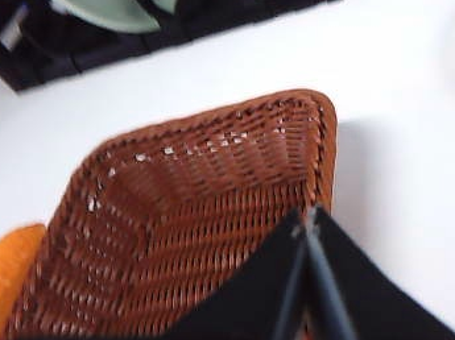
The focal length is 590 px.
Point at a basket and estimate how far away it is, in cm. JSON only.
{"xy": [169, 206], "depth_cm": 43.4}
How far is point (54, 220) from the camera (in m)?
0.377
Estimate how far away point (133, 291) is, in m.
0.390
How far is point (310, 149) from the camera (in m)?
0.345
